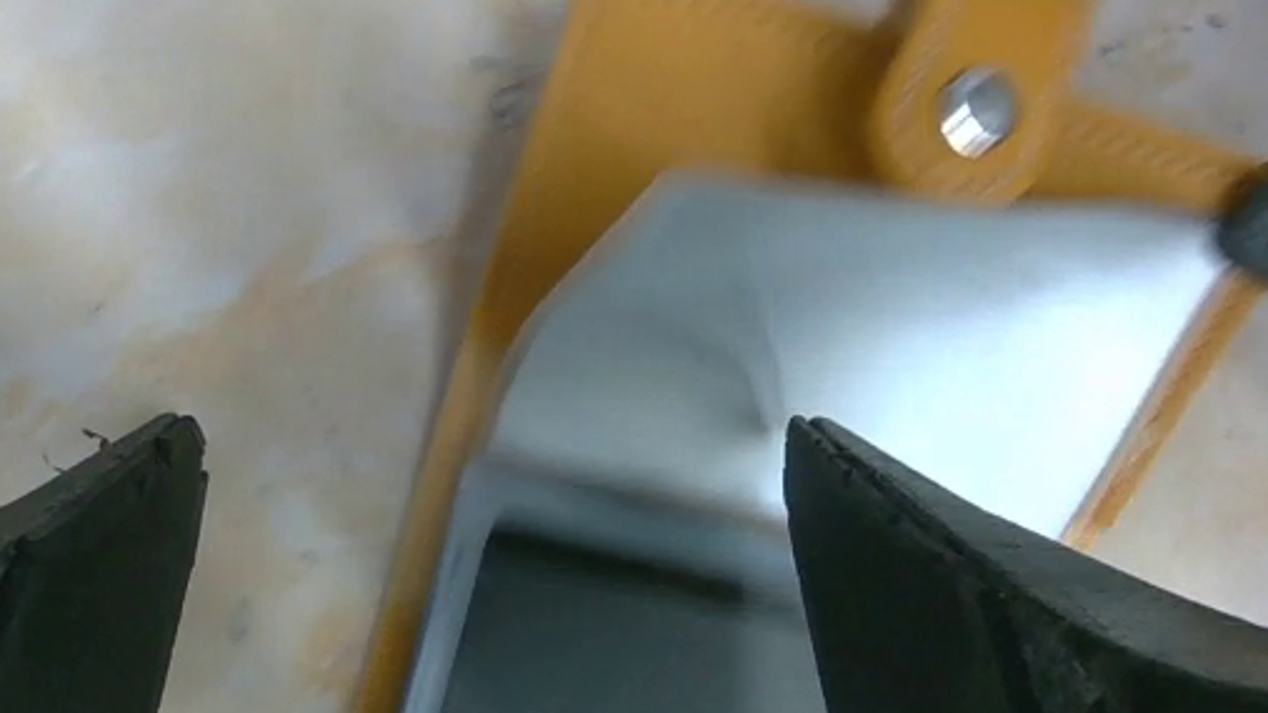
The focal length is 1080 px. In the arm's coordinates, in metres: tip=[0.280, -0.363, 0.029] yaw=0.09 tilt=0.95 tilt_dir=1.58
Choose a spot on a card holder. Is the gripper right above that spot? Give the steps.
Card holder: at (666, 83)
Where the gripper would land: (490, 448)
Error right in the picture ≈ 0.021 m
Error up in the picture ≈ 0.047 m
Picture right, in the arm's axes = (cos(yaw), sin(yaw)) = (cos(0.09), sin(0.09)) = (0.996, 0.090)
Picture up, in the arm's axes = (-sin(yaw), cos(yaw)) = (-0.090, 0.996)
Move = error right × picture right + error up × picture up = 0.021 × (0.996, 0.090) + 0.047 × (-0.090, 0.996) = (0.017, 0.049) m
Target = tip + move = (0.280, -0.363) + (0.017, 0.049) = (0.297, -0.314) m
Length of the move = √(0.017² + 0.049²) = 0.052 m
Lined up (within 0.02 m)? 0.052 ≥ 0.02, so no
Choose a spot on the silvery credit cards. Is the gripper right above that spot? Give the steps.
Silvery credit cards: at (891, 336)
Where the gripper would land: (490, 448)
Error right in the picture ≈ 0.052 m
Error up in the picture ≈ 0.015 m
Picture right, in the arm's axes = (cos(yaw), sin(yaw)) = (cos(0.09), sin(0.09)) = (0.996, 0.090)
Picture up, in the arm's axes = (-sin(yaw), cos(yaw)) = (-0.090, 0.996)
Move = error right × picture right + error up × picture up = 0.052 × (0.996, 0.090) + 0.015 × (-0.090, 0.996) = (0.050, 0.020) m
Target = tip + move = (0.280, -0.363) + (0.050, 0.020) = (0.330, -0.343) m
Length of the move = √(0.050² + 0.020²) = 0.054 m
Lined up (within 0.02 m)? 0.054 ≥ 0.02, so no
